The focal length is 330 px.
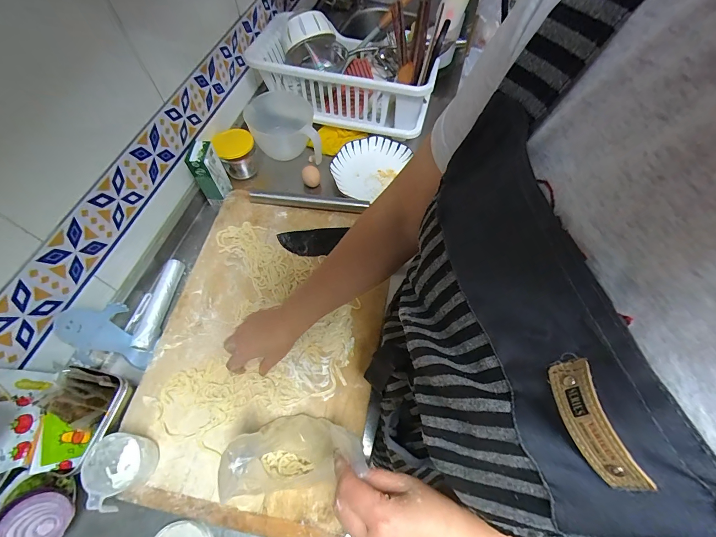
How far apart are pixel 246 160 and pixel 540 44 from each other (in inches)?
26.69

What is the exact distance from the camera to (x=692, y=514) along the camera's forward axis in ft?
0.416

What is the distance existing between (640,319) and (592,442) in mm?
58

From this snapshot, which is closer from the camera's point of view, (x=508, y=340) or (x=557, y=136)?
(x=557, y=136)

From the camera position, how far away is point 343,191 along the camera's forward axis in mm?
755

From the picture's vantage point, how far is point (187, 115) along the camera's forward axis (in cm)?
65.1

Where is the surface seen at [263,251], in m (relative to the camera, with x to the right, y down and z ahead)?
(-0.182, -0.032, 0.641)

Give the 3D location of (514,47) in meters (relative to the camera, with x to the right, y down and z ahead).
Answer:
(0.094, -0.134, 0.200)

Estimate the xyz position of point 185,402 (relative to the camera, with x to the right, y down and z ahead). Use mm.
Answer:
(-267, 208, 513)

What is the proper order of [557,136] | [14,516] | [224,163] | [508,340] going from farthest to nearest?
[224,163] → [14,516] → [508,340] → [557,136]

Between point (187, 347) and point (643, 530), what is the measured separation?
587mm

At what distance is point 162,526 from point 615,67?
68.3cm

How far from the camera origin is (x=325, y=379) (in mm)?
542

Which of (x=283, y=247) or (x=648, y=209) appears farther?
(x=283, y=247)

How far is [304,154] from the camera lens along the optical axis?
81.2cm

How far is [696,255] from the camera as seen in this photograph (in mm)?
128

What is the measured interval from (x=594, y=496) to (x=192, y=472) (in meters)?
0.509

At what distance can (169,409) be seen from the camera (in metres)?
0.508

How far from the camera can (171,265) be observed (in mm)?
641

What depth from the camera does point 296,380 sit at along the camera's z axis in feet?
1.768

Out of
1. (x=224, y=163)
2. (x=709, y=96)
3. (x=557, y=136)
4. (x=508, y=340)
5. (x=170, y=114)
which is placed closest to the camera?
(x=709, y=96)

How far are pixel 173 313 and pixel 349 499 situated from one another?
46.3 centimetres

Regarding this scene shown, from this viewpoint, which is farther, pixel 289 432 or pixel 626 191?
pixel 289 432
